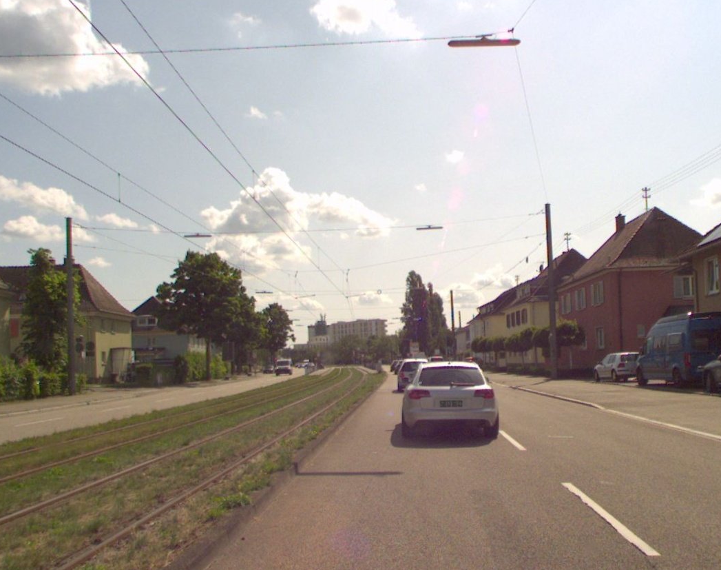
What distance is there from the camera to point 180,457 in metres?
10.4

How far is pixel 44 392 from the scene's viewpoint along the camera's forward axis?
38591mm

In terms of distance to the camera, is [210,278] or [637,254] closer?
[637,254]

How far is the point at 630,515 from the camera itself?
606 centimetres

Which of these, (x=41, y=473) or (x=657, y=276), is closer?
(x=41, y=473)

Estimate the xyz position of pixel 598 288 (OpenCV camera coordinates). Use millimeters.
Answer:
(16090, 284, 43828)

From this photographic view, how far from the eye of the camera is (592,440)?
11.5m

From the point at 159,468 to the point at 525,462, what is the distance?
5.26 m

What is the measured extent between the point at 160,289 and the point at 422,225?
3174 cm

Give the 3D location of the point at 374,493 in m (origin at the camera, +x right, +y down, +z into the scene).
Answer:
(0.18, 2.34, 7.40)

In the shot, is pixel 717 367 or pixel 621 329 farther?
pixel 621 329

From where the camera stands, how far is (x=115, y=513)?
675 cm

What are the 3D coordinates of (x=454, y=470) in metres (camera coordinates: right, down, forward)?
(1.31, 2.49, 8.80)

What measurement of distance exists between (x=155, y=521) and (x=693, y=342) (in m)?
22.2

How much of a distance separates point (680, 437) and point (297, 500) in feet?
26.3

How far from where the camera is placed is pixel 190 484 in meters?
8.33

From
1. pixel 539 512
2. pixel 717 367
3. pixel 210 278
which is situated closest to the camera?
pixel 539 512

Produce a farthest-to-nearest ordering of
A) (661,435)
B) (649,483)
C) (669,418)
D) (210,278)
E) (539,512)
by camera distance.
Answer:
(210,278) > (669,418) > (661,435) > (649,483) > (539,512)

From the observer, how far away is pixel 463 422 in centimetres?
1134

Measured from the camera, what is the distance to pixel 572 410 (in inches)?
707

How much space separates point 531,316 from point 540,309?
1.05 metres

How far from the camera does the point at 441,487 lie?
756 cm

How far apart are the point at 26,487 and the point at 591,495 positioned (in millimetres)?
6853
